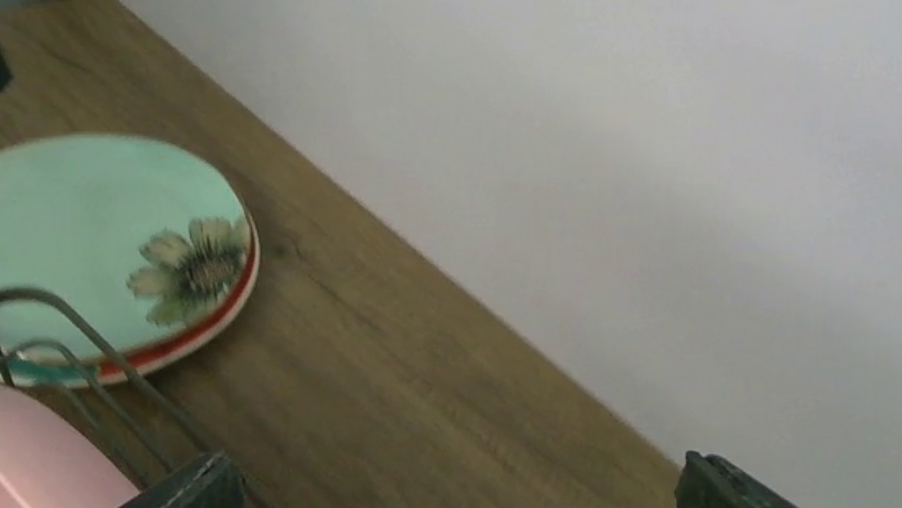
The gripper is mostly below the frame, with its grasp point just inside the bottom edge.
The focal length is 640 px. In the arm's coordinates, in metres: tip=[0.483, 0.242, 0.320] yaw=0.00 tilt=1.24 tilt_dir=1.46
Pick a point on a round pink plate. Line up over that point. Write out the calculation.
Round pink plate: pixel (5, 484)
Going straight down, the gripper lands: below the image
Error right in the image ≈ -0.095 m
Error up in the image ≈ 0.033 m
Image right, in the arm's axes = (cos(yaw), sin(yaw)) = (cos(0.00), sin(0.00)) = (1.000, 0.000)
Image up, in the arm's axes = (-sin(yaw), cos(yaw)) = (0.000, 1.000)
Move = error right × image right + error up × image up = -0.095 × (1.000, 0.000) + 0.033 × (0.000, 1.000) = (-0.095, 0.033) m
Goal = tip + move = (0.483, 0.242) + (-0.095, 0.033) = (0.388, 0.275) m
Distance to move = √((-0.095)² + 0.033²) = 0.101 m
Lined up before the move (within 0.02 m)? 0.101 ≥ 0.02, so no
